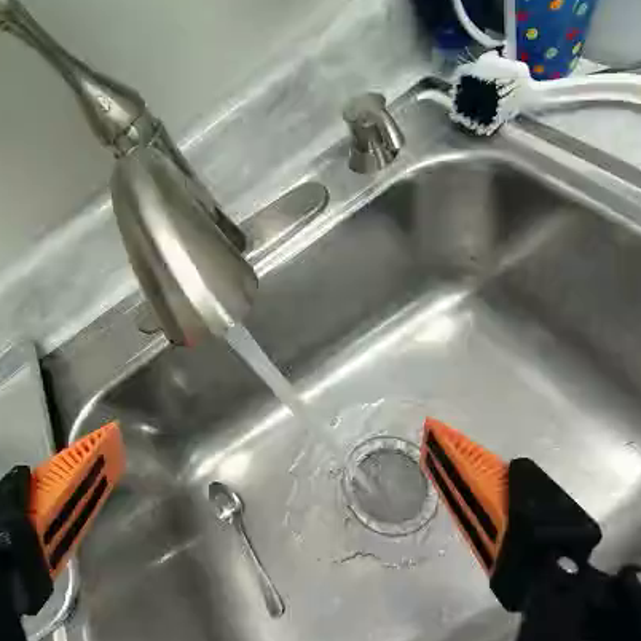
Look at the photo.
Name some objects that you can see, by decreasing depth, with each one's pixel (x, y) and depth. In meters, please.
- metal spoon: [227, 503], 0.501 m
- sink drain strainer: [385, 488], 0.456 m
- silver faucet: [377, 137], 0.379 m

